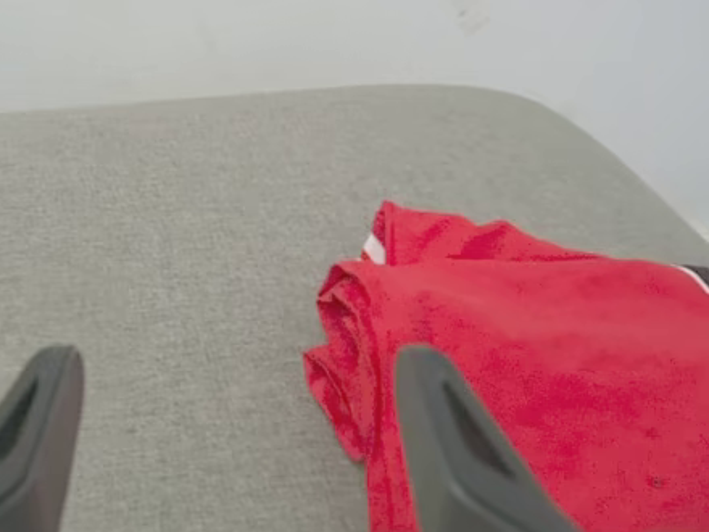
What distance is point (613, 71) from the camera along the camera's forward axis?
0.734 metres

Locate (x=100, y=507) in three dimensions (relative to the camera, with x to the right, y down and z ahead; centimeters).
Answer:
(-7.6, 7.2, 22.4)

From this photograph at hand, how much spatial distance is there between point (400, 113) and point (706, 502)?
287 mm

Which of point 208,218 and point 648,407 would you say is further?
point 208,218

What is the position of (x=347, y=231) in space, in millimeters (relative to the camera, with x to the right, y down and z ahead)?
(-4, -15, 351)

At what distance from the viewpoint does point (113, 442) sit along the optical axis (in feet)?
0.800

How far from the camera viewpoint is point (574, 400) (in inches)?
9.69

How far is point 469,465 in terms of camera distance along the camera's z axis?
0.290 feet

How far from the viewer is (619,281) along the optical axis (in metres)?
0.300

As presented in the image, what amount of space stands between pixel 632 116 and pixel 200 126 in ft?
1.575

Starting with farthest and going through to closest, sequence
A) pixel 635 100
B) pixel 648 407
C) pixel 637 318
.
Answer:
1. pixel 635 100
2. pixel 637 318
3. pixel 648 407

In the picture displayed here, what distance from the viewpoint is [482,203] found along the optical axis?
15.26 inches

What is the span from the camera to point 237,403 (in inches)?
10.41

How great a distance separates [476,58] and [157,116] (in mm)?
338

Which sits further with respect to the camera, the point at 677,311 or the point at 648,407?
the point at 677,311

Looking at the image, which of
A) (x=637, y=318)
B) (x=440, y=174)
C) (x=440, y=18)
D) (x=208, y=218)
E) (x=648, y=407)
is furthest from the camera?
(x=440, y=18)

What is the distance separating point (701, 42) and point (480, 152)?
41.0cm

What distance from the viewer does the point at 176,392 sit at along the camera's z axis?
26.5 centimetres

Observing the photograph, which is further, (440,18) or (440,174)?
(440,18)

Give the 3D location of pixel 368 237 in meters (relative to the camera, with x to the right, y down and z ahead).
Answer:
(0.005, -0.011, 0.329)

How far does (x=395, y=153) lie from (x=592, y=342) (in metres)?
0.188

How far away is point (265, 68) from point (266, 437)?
0.439m

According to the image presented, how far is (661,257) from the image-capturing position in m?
0.378
